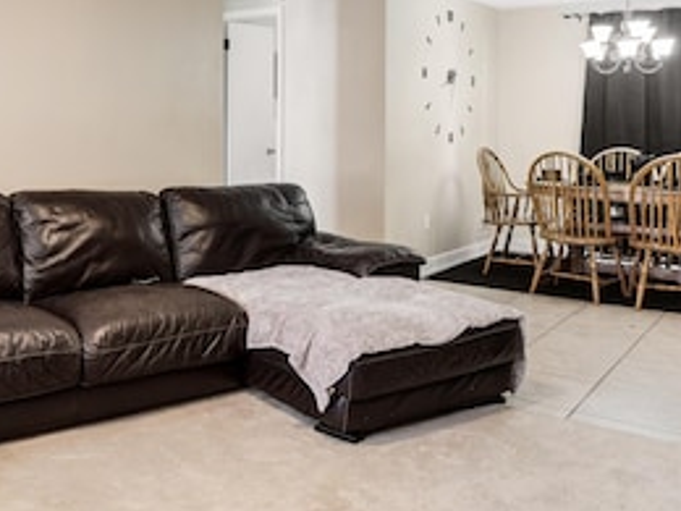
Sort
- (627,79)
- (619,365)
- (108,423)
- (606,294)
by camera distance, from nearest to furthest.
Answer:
(108,423), (619,365), (606,294), (627,79)

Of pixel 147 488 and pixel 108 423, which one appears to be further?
pixel 108 423

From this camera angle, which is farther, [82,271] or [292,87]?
[292,87]

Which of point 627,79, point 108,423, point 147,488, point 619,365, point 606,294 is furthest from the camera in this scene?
point 627,79

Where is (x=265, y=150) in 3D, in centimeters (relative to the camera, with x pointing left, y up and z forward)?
(62, 86, 621)

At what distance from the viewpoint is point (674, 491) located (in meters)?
2.76

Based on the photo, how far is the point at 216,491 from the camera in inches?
97.9

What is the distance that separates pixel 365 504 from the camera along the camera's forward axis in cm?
248

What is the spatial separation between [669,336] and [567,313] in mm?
604

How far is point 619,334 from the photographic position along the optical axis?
4.73 metres

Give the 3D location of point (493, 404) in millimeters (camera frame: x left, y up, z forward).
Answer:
(-585, -579, 3419)

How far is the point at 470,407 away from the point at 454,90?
366cm

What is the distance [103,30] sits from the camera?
3.91m

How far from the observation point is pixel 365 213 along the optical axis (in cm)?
553

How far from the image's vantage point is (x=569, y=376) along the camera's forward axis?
390 centimetres

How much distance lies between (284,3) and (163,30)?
1.64 m

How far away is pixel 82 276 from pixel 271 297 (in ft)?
2.73

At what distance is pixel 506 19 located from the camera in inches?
286

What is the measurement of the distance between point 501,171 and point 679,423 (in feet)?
11.3

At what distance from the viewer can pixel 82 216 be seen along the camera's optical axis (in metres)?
3.33

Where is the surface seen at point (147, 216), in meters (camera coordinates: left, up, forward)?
(0.93, 0.19, 3.60)

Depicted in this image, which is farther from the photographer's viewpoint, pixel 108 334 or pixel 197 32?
pixel 197 32

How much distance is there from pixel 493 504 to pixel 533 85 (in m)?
5.36
